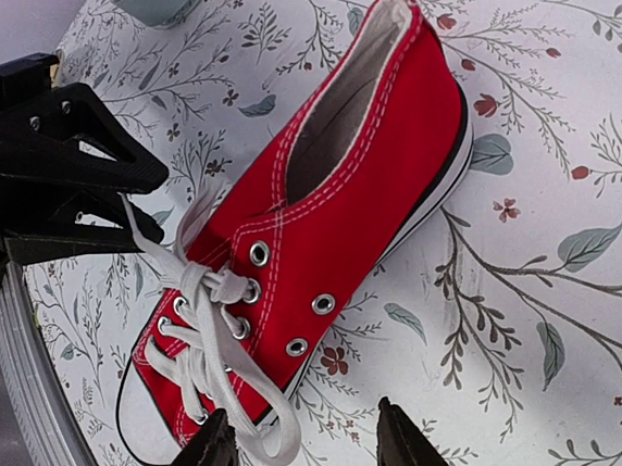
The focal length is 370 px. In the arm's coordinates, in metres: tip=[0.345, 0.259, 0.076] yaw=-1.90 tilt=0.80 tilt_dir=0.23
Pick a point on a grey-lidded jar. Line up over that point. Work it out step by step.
Grey-lidded jar: at (160, 0)
Spot straight below the gripper: (381, 380)
Error right in the image ~ -0.146 m
Error up in the image ~ 0.276 m
Image right, in the arm's axes = (cos(yaw), sin(yaw)) = (cos(-1.90), sin(-1.90)) = (-0.323, -0.946)
Image up, in the arm's axes = (-sin(yaw), cos(yaw)) = (0.946, -0.323)
Move = error right * image right + error up * image up = -0.146 * (-0.323, -0.946) + 0.276 * (0.946, -0.323) = (0.308, 0.049) m
New position = tip + move = (0.345, 0.259) + (0.308, 0.049) = (0.653, 0.308) m
Distance to move = sqrt(0.308**2 + 0.049**2) = 0.312 m
Lined up already (within 0.02 m)? 0.312 >= 0.02, so no
